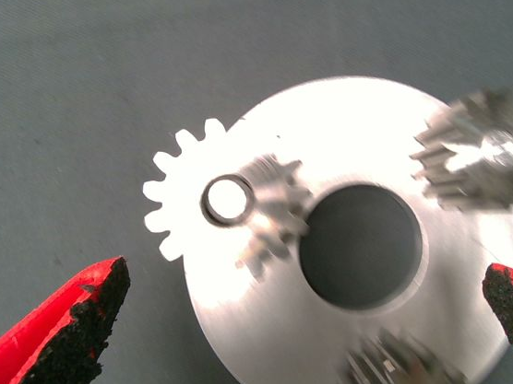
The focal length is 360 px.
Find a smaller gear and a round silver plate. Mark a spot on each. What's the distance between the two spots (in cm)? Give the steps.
Smaller gear: pixel (486, 158), depth ~ 12.3 cm
Round silver plate: pixel (283, 340), depth ~ 14.2 cm
Offset in the image plane ~ 9.9 cm
Depth offset = 14.2 - 12.3 = 1.9 cm
Straight-line distance = sqrt(offset in the image plane**2 + depth offset**2) = sqrt(9.9**2 + 1.9**2) = 10.1 cm
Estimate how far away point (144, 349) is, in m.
0.143
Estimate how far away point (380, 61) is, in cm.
15.9
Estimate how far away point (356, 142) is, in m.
0.150
